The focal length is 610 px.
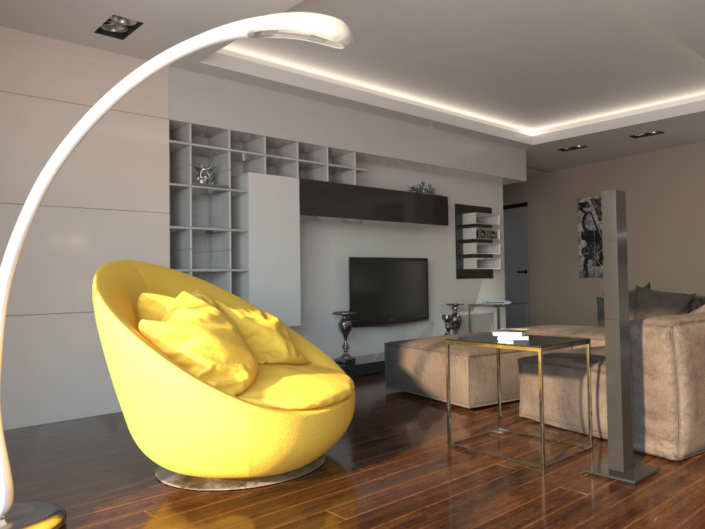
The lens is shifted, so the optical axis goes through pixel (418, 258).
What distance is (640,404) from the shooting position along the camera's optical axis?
2.99 meters

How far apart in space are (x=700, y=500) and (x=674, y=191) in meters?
6.02

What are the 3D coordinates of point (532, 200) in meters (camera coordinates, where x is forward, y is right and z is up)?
(9.69, 1.82, 0.93)

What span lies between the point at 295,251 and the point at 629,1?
319 cm

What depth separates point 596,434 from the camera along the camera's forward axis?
3.28m

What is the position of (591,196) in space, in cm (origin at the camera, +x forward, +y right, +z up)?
(872, 248, 89)

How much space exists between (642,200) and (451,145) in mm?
2989

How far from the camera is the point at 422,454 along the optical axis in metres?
3.04

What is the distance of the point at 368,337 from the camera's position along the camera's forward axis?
20.6 feet

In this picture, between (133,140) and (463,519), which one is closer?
(463,519)

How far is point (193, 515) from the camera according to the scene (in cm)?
231

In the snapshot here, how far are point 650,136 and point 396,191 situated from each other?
10.4 feet

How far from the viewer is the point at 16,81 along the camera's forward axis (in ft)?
12.5

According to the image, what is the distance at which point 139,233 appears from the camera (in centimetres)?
431

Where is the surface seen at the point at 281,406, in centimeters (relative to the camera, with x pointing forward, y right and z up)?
(248, -57, -61)

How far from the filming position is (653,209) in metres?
7.94

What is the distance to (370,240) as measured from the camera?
633 cm

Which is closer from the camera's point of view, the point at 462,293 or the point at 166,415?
the point at 166,415

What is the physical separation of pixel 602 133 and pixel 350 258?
3.24m

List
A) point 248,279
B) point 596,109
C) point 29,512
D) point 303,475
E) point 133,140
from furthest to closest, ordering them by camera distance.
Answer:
point 596,109, point 248,279, point 133,140, point 303,475, point 29,512

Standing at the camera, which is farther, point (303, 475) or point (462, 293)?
point (462, 293)

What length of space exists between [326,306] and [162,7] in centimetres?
310

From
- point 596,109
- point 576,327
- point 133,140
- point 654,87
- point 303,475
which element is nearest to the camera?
point 303,475
